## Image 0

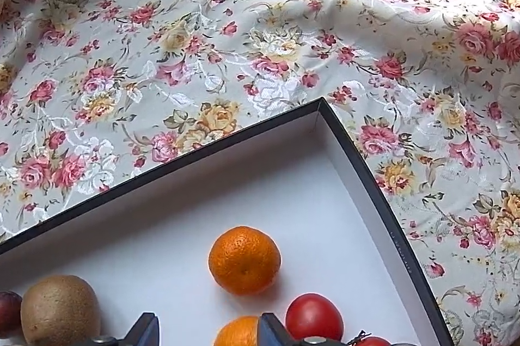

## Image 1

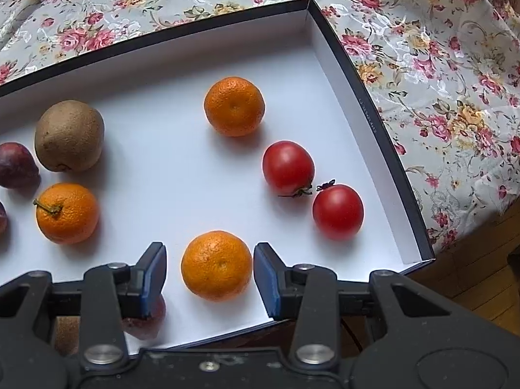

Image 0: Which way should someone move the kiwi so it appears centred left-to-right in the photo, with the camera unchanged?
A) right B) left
A
